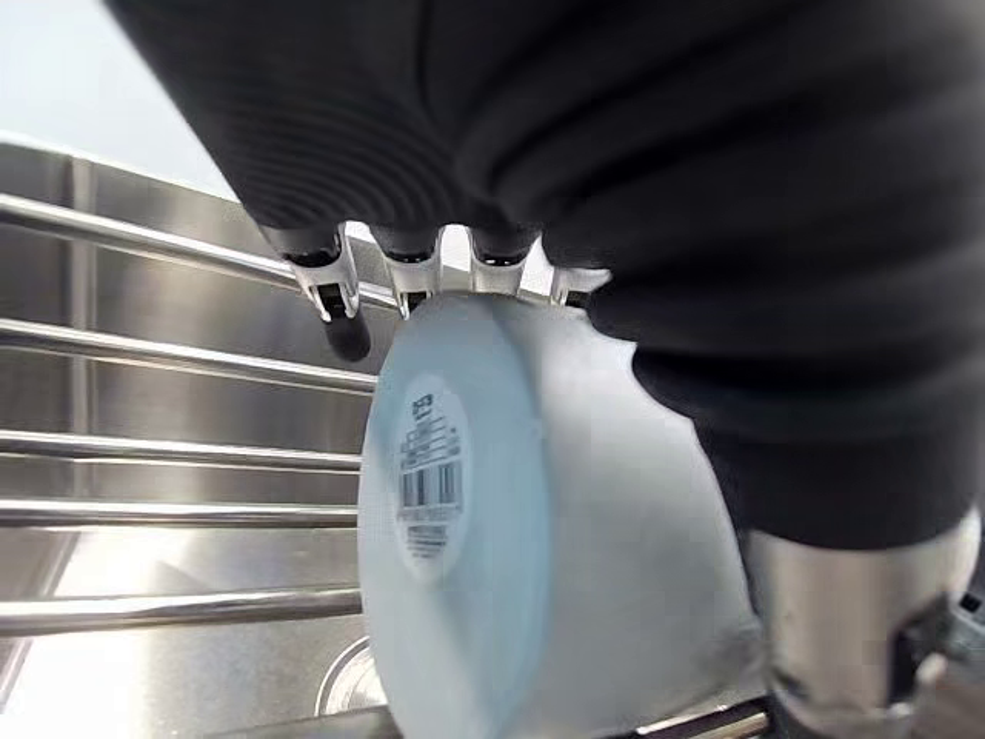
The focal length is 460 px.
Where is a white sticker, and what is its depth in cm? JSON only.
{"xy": [433, 427], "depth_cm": 10.5}
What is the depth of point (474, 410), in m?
0.09
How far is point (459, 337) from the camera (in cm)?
9.9
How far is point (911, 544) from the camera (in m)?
0.06
